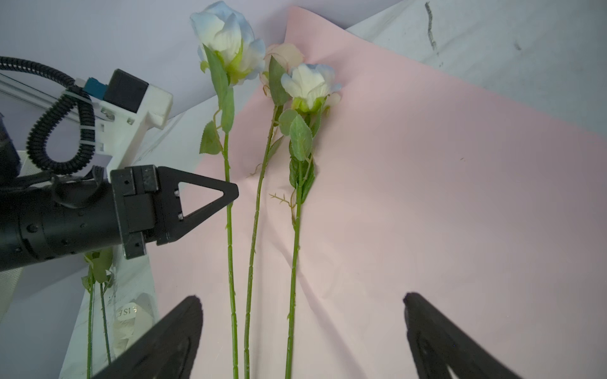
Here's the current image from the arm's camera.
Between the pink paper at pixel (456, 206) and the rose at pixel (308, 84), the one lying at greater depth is the rose.
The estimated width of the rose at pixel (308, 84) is 6 centimeters.
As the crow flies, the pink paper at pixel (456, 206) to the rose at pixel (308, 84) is 20 centimeters.
